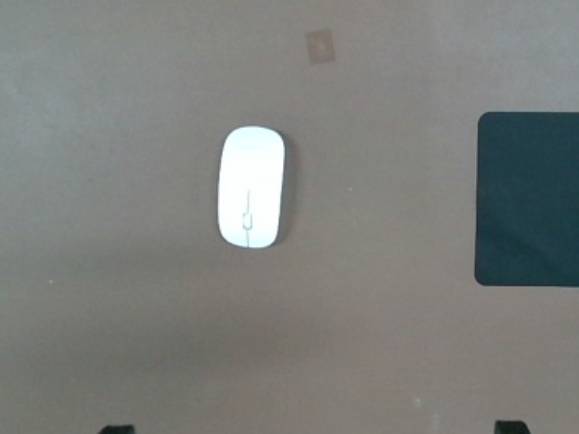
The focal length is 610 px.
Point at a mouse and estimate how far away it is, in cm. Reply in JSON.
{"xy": [251, 187], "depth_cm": 55.8}
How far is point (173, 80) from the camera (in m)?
0.562
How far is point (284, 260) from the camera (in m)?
0.578
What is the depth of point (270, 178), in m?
0.557
